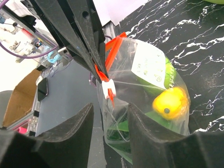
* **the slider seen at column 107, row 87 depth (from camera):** 18 cm
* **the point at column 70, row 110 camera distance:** 62 cm
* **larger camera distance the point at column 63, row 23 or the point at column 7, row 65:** The point at column 7, row 65
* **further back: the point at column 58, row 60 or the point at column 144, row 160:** The point at column 58, row 60
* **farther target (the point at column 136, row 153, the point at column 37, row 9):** The point at column 37, row 9
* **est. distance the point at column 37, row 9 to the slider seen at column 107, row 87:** 13 cm
